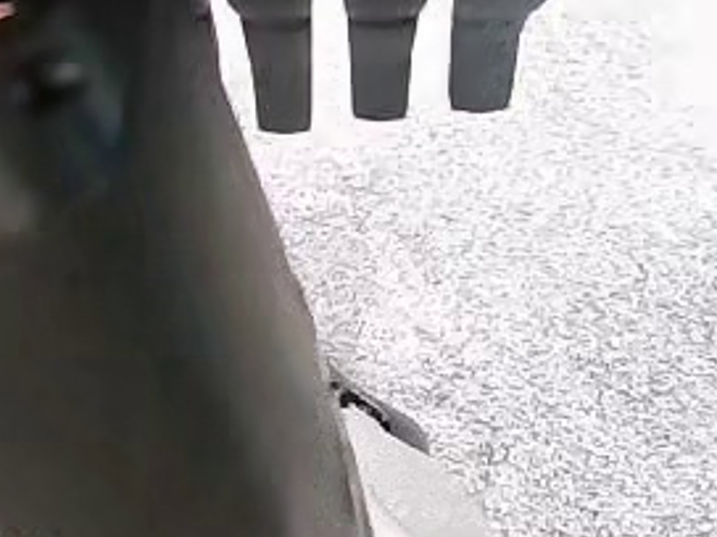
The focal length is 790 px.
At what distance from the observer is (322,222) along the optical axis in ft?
2.11

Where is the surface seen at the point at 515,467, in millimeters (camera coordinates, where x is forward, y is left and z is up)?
(573, -105, -133)

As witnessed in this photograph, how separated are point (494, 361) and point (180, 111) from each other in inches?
21.72

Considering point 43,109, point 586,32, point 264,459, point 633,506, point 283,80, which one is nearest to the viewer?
point 43,109

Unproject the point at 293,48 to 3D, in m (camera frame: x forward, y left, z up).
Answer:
(0.130, 0.011, 0.037)

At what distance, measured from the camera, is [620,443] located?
1.893 feet

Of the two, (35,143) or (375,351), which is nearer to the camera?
(35,143)

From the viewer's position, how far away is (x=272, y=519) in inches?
3.43

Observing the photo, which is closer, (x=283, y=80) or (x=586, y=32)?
(x=283, y=80)

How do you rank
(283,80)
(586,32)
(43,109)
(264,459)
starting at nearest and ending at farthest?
(43,109) → (264,459) → (283,80) → (586,32)

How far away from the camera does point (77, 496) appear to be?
0.240 ft

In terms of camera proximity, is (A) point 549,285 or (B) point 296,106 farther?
(A) point 549,285

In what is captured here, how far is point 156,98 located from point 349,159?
608 millimetres

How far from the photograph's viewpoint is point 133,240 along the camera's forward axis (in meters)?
0.06

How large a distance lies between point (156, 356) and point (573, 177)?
2.027 feet

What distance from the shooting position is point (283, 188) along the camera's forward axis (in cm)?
65.5

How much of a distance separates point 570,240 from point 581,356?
9.1 centimetres

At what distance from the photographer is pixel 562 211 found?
25.20 inches

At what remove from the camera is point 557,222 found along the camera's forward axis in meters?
0.64

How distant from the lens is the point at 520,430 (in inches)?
22.86

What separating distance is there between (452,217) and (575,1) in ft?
0.83

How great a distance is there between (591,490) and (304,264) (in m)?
0.26

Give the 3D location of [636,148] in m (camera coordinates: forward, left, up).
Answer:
(0.661, -0.226, 0.099)
